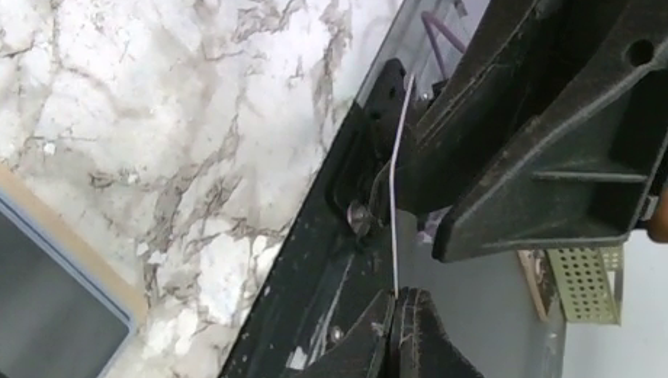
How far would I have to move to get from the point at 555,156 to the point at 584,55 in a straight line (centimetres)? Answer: roughly 4.8 centimetres
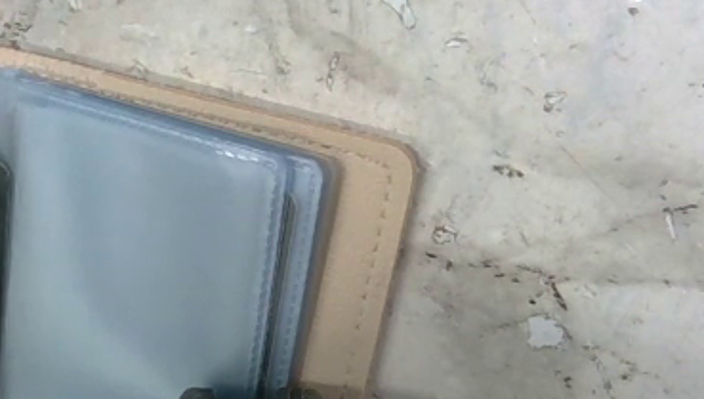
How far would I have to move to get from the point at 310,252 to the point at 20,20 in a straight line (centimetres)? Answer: roughly 6.9 centimetres
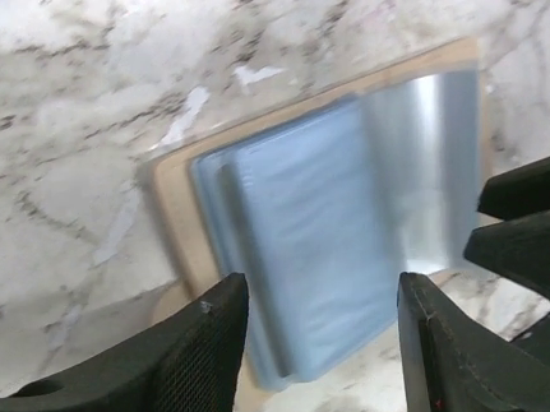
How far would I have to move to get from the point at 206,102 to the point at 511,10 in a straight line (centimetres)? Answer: roughly 16.6 centimetres
